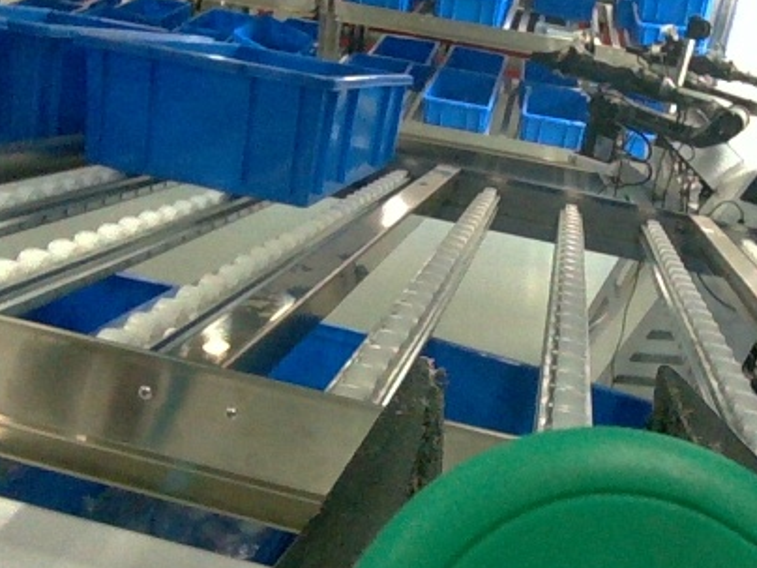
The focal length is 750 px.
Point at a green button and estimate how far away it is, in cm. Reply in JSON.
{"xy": [609, 548], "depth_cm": 6.1}
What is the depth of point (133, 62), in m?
0.900
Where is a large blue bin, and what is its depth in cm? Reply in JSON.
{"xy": [237, 117], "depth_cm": 90.0}
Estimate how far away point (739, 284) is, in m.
0.891
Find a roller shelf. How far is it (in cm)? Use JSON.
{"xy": [424, 295], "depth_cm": 71.1}
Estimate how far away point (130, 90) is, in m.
0.912
